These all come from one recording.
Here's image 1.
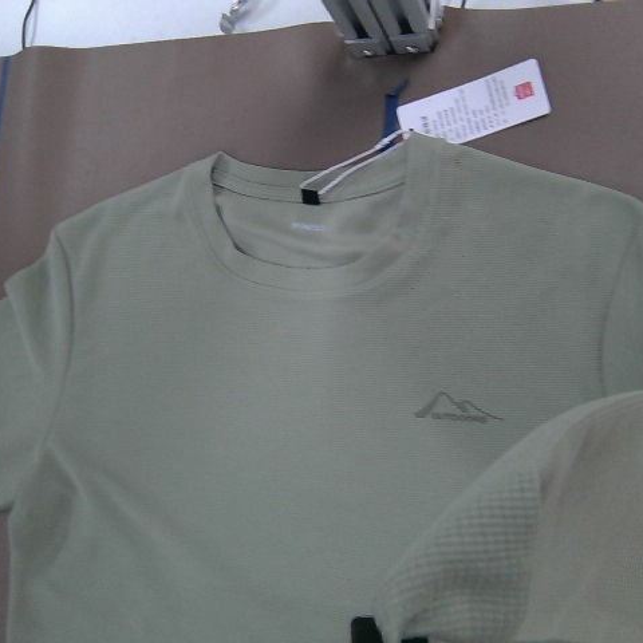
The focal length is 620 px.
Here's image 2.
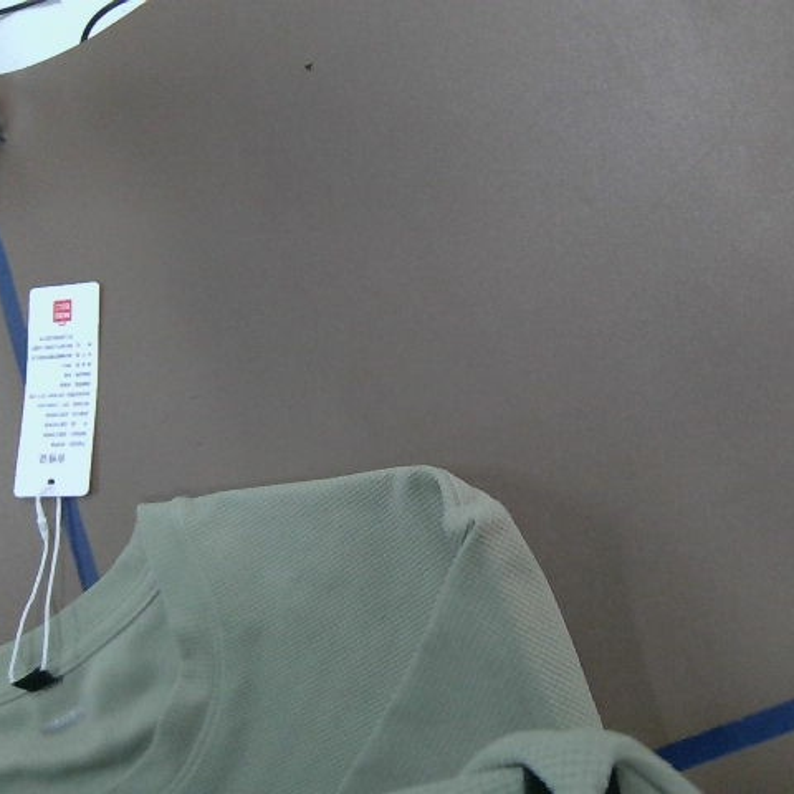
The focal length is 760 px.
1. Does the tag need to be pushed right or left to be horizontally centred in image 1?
left
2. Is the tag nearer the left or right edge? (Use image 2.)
left
